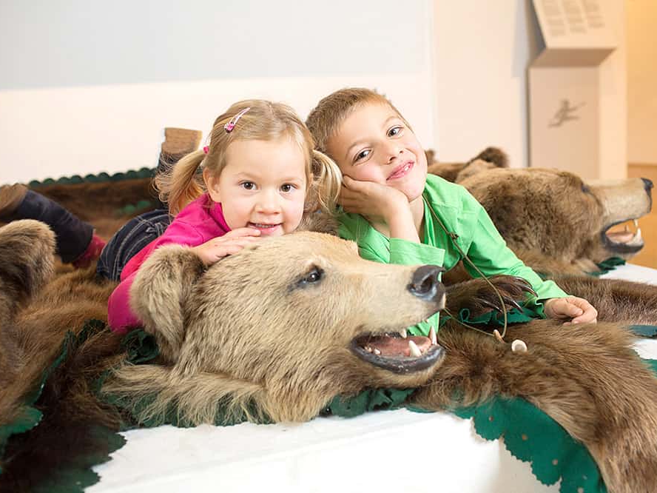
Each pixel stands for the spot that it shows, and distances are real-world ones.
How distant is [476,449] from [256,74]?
86.3 inches

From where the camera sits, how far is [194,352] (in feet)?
3.66

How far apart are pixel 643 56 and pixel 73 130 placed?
713 cm

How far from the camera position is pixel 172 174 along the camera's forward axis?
161 centimetres

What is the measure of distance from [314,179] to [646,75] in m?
7.69

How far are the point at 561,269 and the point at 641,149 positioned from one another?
691 cm

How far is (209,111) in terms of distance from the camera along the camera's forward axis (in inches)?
113

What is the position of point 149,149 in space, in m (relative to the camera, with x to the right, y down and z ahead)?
(-0.71, -0.38, 2.84)

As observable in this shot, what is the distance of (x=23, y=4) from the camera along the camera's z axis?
2.62 metres

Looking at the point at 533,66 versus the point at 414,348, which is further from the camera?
the point at 533,66

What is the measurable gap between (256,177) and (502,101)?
3.23m

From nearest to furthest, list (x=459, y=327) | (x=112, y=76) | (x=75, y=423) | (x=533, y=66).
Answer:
(x=75, y=423)
(x=459, y=327)
(x=112, y=76)
(x=533, y=66)

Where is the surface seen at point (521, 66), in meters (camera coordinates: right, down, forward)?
(1.16, -1.07, 4.24)

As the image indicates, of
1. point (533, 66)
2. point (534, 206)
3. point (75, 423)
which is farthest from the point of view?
point (533, 66)

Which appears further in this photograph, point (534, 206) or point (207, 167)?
point (534, 206)

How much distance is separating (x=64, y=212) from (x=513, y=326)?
4.47 feet

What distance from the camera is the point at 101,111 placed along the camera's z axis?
9.03 feet

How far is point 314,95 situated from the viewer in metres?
3.06

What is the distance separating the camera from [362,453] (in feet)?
3.36

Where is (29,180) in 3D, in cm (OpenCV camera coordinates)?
(-114, -25, 273)

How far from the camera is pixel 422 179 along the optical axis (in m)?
1.53

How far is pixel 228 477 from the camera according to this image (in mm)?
966

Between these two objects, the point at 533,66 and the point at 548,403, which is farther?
the point at 533,66
